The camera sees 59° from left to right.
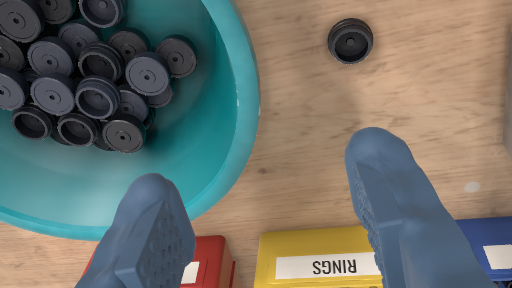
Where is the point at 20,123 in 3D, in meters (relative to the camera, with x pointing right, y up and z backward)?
(-0.180, 0.016, -0.349)

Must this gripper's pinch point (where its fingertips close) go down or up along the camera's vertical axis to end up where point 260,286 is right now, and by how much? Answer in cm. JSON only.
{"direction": "down", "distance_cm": 11.1}

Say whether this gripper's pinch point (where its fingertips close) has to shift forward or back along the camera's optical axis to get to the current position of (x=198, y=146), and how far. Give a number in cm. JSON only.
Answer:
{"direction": "forward", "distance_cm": 20.8}

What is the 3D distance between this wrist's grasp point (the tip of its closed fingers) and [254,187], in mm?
289

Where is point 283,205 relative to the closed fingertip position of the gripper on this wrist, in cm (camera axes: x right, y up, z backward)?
(2.3, -4.3, -29.9)

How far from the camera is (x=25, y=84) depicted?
1.075 ft

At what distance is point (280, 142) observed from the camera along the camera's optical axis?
387 mm

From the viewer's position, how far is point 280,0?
12.23 inches

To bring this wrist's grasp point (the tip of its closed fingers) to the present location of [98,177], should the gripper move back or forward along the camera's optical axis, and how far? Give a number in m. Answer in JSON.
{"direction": "forward", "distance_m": 0.239}

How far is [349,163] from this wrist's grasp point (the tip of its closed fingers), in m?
0.027

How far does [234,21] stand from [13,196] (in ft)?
0.775

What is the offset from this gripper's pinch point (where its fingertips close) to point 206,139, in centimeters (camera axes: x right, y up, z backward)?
(-3.9, 1.9, -20.1)

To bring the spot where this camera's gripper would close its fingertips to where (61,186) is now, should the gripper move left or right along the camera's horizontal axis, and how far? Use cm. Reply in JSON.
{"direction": "left", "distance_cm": 16.0}

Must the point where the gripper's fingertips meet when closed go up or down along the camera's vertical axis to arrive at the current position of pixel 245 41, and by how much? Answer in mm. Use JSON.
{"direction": "up", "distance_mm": 69}

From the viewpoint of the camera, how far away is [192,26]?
32.5 cm

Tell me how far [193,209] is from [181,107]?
0.092 m

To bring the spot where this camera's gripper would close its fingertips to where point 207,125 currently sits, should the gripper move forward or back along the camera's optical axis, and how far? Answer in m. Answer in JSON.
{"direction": "forward", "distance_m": 0.202}

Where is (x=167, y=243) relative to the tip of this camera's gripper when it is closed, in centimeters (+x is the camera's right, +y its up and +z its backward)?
(-2.7, -1.1, 1.4)

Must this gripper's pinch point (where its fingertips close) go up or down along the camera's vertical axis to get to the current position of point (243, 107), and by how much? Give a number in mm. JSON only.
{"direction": "up", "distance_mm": 37}
